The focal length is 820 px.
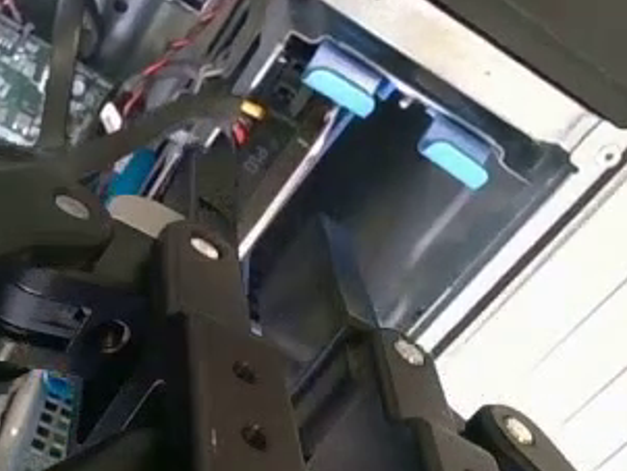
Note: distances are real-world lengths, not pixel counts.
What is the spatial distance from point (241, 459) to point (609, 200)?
34.0cm

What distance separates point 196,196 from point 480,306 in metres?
0.091

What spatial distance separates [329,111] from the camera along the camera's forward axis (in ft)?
0.637

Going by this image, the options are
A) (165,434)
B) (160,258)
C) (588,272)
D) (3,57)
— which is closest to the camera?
(165,434)

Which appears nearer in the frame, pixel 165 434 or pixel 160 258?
pixel 165 434

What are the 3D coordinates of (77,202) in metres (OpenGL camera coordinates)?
(-0.032, 0.004, -0.108)

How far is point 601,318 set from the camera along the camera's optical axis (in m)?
0.420

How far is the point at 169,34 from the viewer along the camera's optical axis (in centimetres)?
32.6

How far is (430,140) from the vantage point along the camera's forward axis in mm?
188

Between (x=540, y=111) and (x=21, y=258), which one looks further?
(x=540, y=111)

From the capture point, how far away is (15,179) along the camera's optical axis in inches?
4.06

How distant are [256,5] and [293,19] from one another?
45mm

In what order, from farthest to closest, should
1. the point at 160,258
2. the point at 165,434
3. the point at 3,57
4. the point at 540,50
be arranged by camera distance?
the point at 3,57 → the point at 540,50 → the point at 160,258 → the point at 165,434

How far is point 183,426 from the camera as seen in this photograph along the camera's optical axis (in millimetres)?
80

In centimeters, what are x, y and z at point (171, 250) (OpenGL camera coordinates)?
(-2.0, -0.2, -11.1)

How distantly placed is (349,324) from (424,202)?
0.425ft

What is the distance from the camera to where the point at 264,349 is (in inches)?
3.77

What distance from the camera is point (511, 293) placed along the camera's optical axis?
0.410 metres

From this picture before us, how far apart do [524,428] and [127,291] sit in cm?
5.8

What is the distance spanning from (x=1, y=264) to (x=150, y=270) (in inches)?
0.90

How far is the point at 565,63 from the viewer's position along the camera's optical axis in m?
0.169

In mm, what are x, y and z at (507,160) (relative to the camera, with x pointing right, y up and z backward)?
(44, 17, -196)
